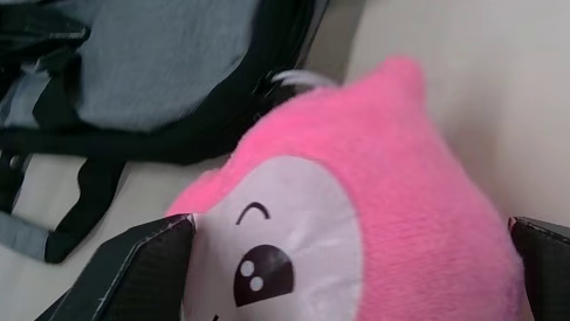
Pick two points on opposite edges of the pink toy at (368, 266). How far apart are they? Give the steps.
Physical size ≈ 6.7 cm
Edge pixels: (190, 266), (521, 266)
Apparent size = 521 - 190 = 331 px
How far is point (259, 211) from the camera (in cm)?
9.6
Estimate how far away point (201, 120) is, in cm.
16.4
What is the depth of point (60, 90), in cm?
23.4
